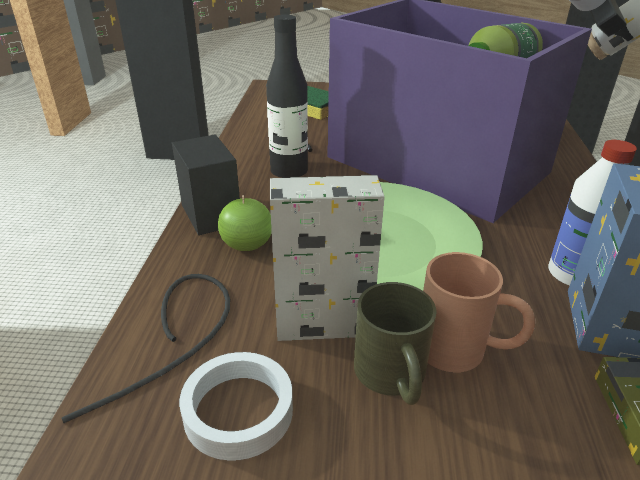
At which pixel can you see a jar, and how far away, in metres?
(616, 41), 1.028 metres

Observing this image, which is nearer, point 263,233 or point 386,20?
point 263,233

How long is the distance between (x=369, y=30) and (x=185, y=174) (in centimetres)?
31.9

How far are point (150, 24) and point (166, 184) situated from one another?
2.071ft

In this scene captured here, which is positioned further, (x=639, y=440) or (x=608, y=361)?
(x=608, y=361)

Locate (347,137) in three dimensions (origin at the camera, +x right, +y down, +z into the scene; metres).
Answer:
(0.043, -0.162, 0.850)

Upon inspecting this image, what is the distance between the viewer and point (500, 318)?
0.584 m

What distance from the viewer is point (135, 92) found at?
2.280 metres

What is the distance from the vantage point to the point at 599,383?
1.664ft

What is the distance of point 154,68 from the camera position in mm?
2212

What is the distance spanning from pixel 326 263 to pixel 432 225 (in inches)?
10.52

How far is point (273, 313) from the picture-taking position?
58.8 cm

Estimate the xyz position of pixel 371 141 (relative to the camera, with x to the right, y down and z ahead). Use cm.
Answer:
(7.9, -15.0, 82.1)

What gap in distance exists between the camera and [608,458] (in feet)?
1.468

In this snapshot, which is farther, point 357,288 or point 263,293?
point 263,293

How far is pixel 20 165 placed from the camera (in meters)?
2.398

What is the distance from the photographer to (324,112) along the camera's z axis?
102.5 centimetres

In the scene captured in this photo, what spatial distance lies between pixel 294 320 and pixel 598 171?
355 millimetres
